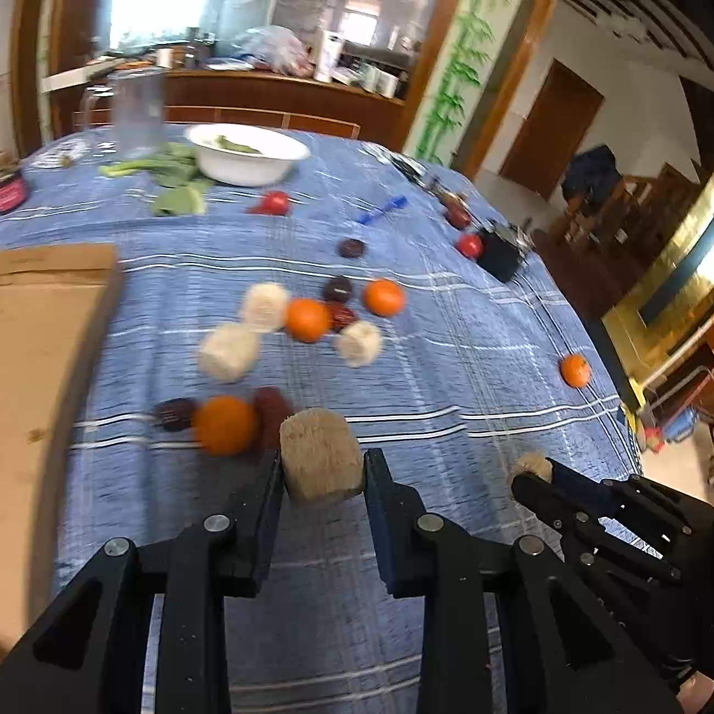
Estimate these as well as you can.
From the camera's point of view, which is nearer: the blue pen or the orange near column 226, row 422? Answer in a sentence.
The nearer one is the orange.
